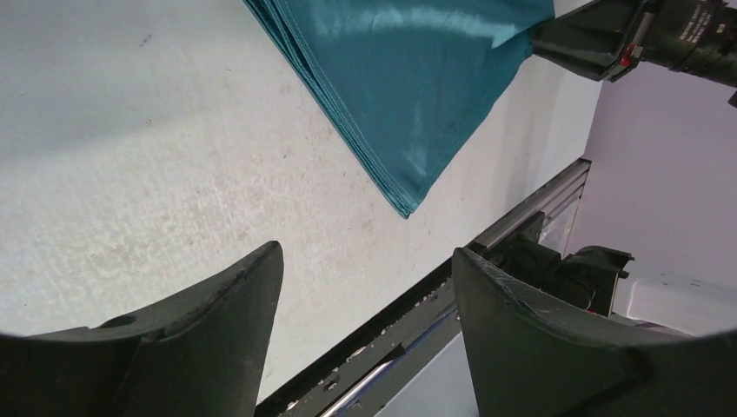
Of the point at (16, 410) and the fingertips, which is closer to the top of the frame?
The fingertips are closer to the top edge than the point at (16, 410).
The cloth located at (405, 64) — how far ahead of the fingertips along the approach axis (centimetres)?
The approach-axis offset between the TCP and the cloth located at (405, 64) is 17.4 cm.
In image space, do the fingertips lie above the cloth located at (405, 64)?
No.
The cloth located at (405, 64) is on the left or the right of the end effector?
The side of the gripper that the cloth located at (405, 64) is on is the right.
